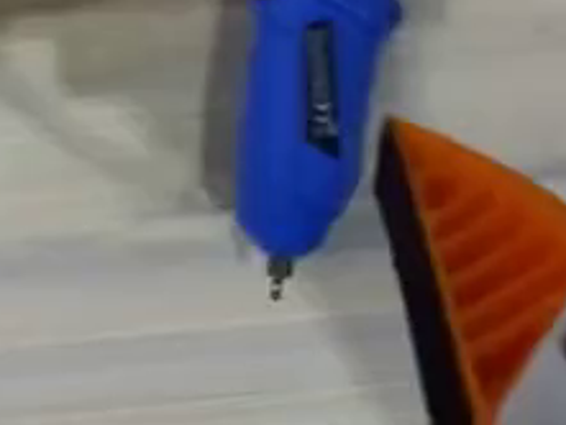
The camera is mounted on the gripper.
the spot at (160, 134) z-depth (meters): 0.368
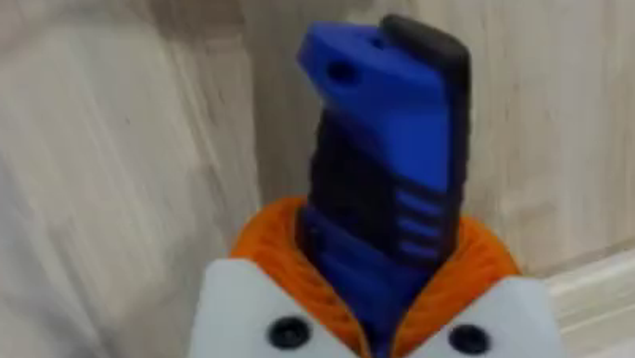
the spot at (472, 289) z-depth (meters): 0.156
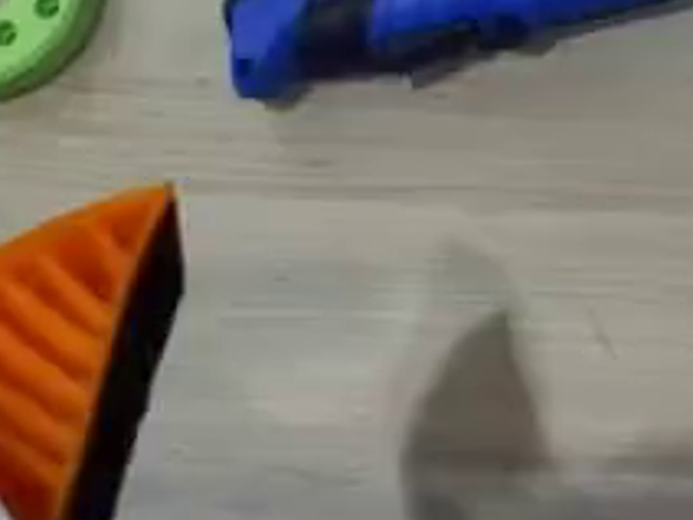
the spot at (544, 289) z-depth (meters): 0.415
